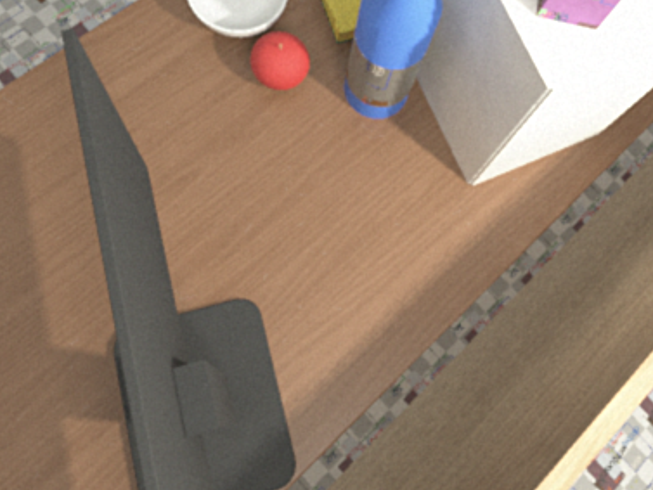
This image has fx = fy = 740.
distance from the monitor at column 181, row 393 to the bottle at column 392, row 35 is roughly forty-one centimetres
The monitor at column 181, row 393 has a depth from the camera of sixty-three centimetres.
For point column 549, row 234 versus the bottle at column 392, row 35, closer to the camera is the bottle at column 392, row 35.
Point column 89, row 489 and point column 553, row 236 differ in depth, and the closer of them is point column 89, row 489.
